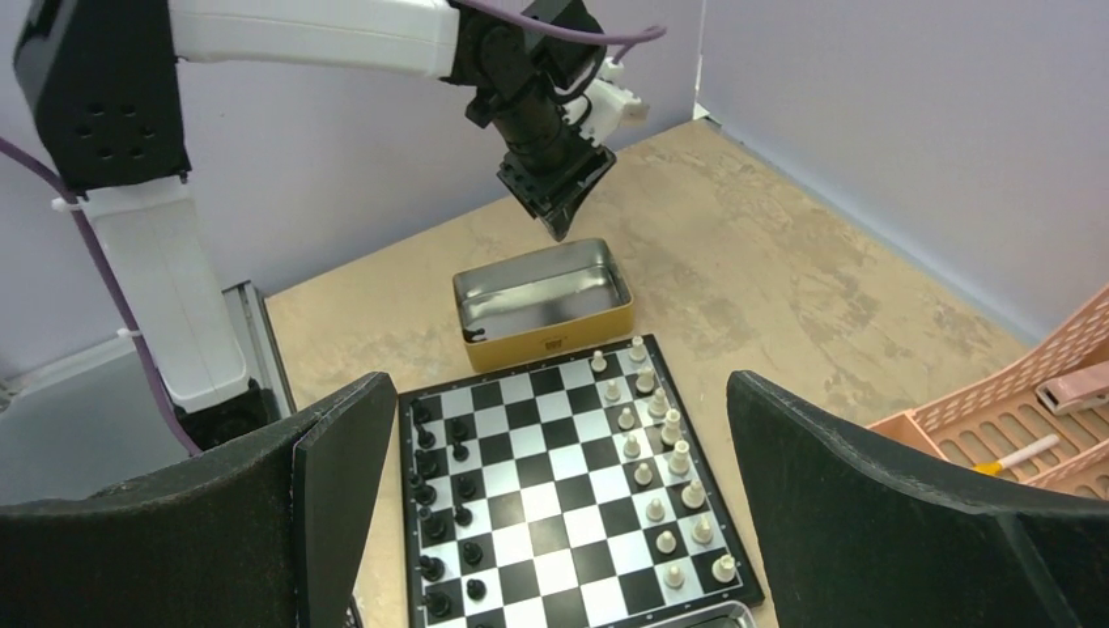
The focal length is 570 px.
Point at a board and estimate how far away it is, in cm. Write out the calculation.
Pixel: (572, 565)
Opposite edges: (405, 542), (709, 469)
Size in the image = sqrt((709 - 405)^2 + (542 - 469)^2) = 313 px
Physical size: about 28.0 cm
Depth = focal length * physical size / size in the image = 570 * 28.0 / 313 = 51.0 cm
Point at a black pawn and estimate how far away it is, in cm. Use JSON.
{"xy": [429, 563], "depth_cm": 46.5}
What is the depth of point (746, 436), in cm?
13.5
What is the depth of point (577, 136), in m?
0.564
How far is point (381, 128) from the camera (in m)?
0.705
